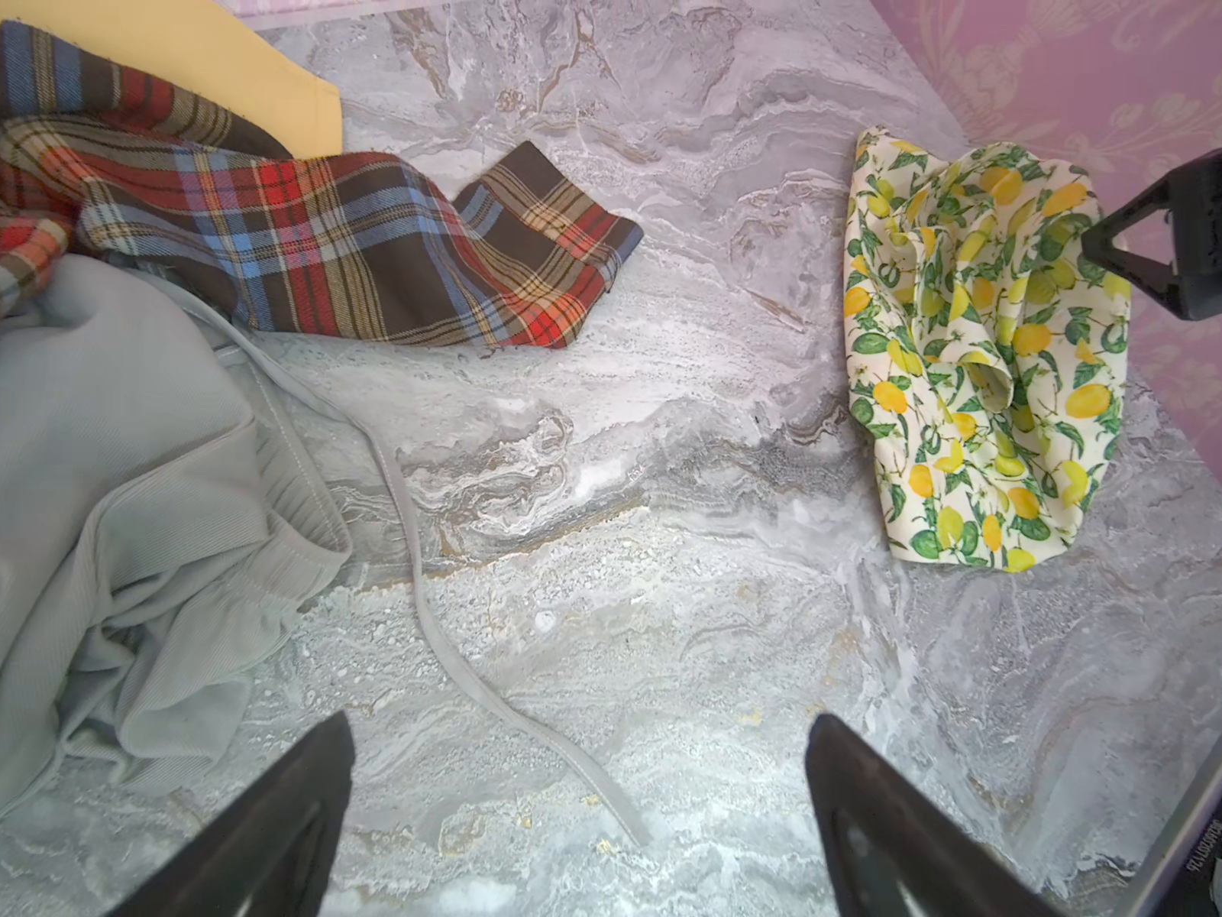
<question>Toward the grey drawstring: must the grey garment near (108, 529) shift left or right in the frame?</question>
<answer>right</answer>
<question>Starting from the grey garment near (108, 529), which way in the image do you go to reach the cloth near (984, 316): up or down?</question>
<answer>up</answer>
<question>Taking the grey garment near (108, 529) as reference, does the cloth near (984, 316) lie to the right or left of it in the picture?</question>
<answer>right</answer>
